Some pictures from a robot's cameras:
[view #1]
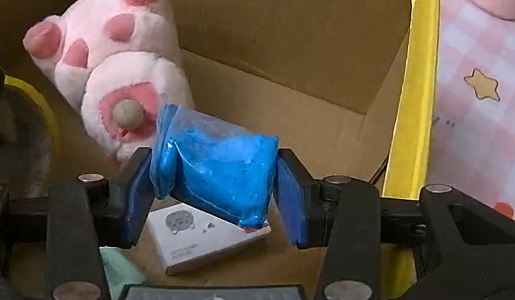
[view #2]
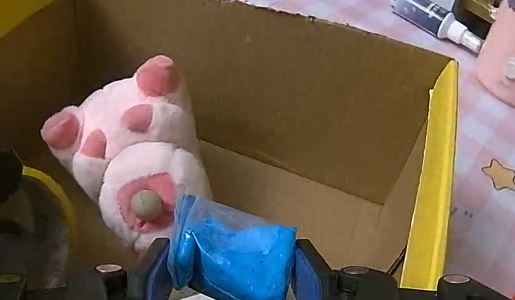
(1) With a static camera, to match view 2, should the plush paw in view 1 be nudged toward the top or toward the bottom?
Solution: toward the bottom
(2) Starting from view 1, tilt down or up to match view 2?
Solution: up
